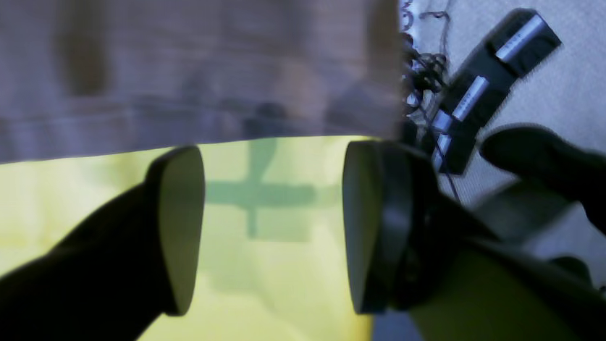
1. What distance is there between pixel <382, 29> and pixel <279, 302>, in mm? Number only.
164
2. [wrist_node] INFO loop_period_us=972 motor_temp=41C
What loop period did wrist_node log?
It logged a loop period of 972 us.
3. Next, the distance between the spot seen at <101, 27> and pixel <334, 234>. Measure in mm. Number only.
150
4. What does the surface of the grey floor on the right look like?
Speckled, like carpet
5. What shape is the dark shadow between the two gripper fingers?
It's roughly a cross shape.
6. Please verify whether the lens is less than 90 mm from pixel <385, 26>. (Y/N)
N
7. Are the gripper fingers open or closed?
Open, with a gap between them
